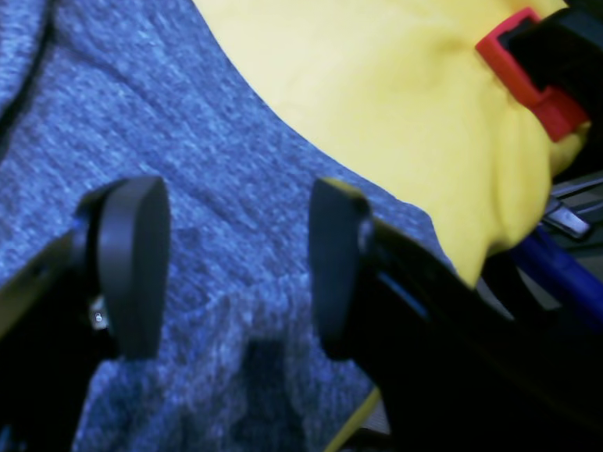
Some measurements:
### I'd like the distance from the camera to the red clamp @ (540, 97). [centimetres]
19.0

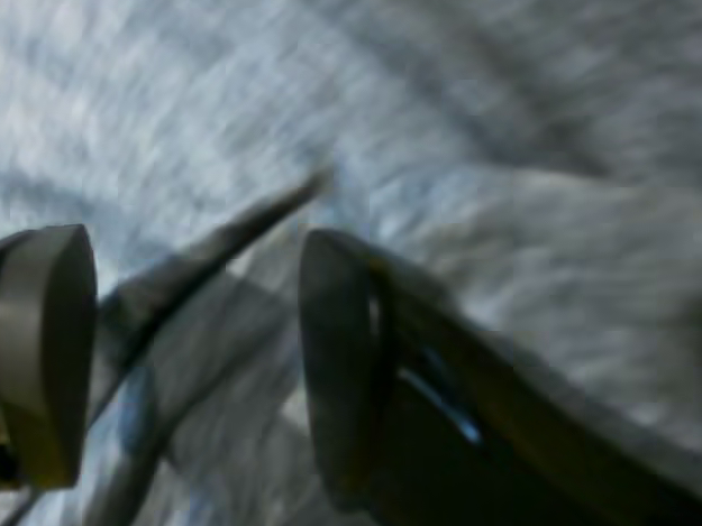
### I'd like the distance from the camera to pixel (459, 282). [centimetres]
12.4

